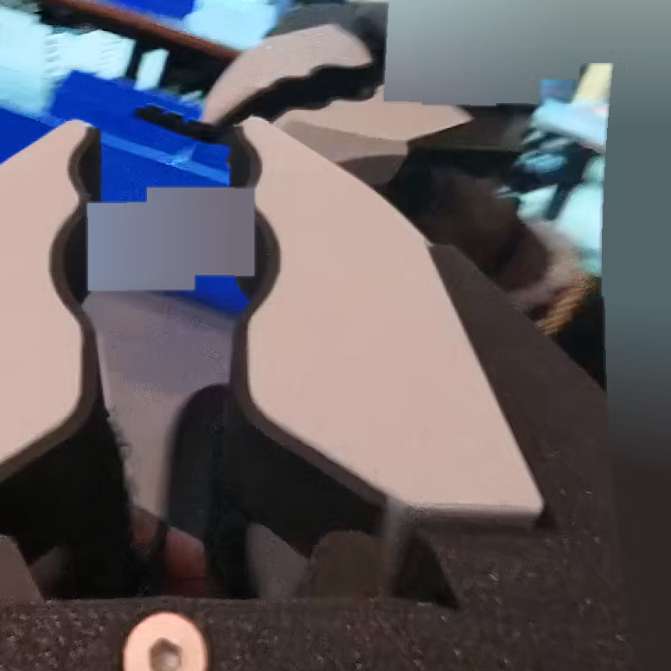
Prompt: Depth to the surface at (x=331, y=183), please.
Response: It's 10.7 centimetres away.

Prompt: Report the point-to-point distance between the surface at (x=367, y=265) and the surface at (x=446, y=250).
Response: Roughly 1.2 centimetres.

Prompt: How far does the camera sit from the surface at (x=181, y=627)?
Response: It's roughly 5.7 centimetres from the lens.

Prompt: Estimate the real-world distance between the surface at (x=331, y=183) and the surface at (x=181, y=627).
Response: Around 6.8 centimetres.

Prompt: Which would the camera see as farther away: the surface at (x=131, y=509) or the surface at (x=367, y=265)?
Response: It's the surface at (x=131, y=509).

Prompt: Out of the surface at (x=104, y=309) and the surface at (x=446, y=250), which one is the farther away?
Response: The surface at (x=104, y=309) is further.

Prompt: From the surface at (x=104, y=309), how far is the surface at (x=67, y=207)?
Response: They're about 36.9 centimetres apart.

Prompt: Say the depth of the surface at (x=67, y=207).
Response: 9.4 centimetres, roughly.

